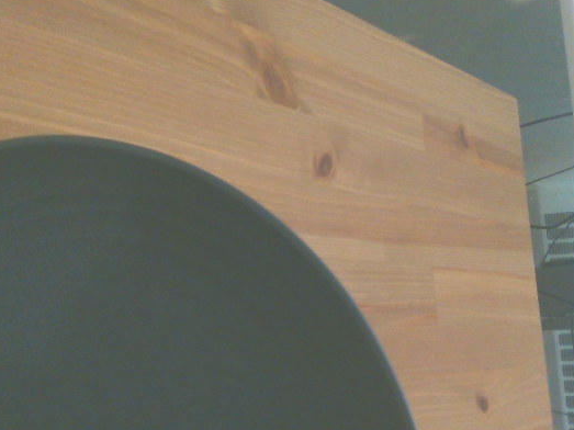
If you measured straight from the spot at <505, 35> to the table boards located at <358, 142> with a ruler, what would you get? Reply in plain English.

About 815 mm.

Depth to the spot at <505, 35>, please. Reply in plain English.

1174 mm.

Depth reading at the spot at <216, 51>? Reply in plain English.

388 mm.

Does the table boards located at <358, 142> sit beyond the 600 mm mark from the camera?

No

